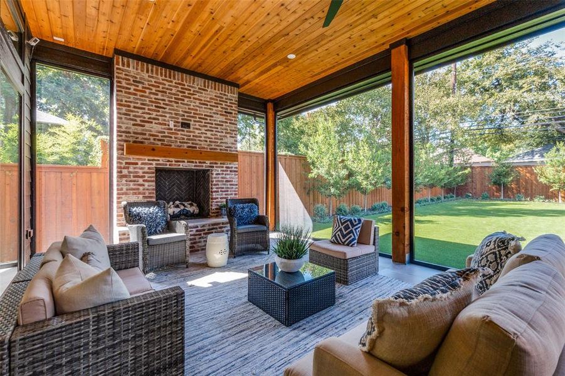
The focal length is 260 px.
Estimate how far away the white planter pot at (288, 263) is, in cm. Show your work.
Opposite edges: (275, 260), (306, 259)
Actual size ≈ 29.9 cm
Size in pixels = √((306 - 275)² + (260 - 259)²) = 31 px
Distance from the camera = focal length · actual size / size in pixels = 260 · 29.9 / 31 = 250.8 cm
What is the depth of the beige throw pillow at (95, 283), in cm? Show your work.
Opposite edges: (52, 292), (129, 292)
Actual size ≈ 37.5 cm
Size in pixels = 129 - 52 = 77 px
Distance from the camera = focal length · actual size / size in pixels = 260 · 37.5 / 77 = 126.6 cm
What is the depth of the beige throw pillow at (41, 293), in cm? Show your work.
Opposite edges: (44, 264), (38, 321)
Actual size ≈ 25.5 cm
Size in pixels = √((44 - 38)² + (321 - 264)²) = 57 px
Distance from the camera = focal length · actual size / size in pixels = 260 · 25.5 / 57 = 116.3 cm
